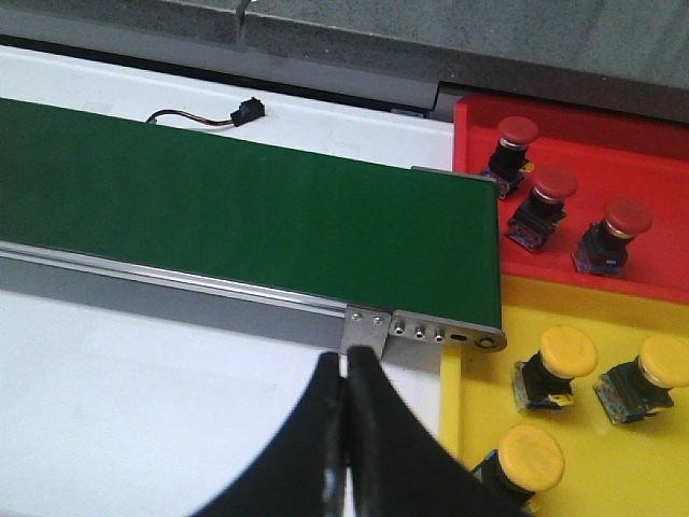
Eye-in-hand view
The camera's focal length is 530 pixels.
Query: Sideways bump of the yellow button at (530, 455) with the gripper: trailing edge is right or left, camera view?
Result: Left
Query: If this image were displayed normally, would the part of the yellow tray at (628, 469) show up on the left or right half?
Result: Right
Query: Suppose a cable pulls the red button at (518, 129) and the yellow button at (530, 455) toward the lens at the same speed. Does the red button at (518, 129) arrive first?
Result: No
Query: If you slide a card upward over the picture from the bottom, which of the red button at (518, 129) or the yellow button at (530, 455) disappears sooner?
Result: The yellow button
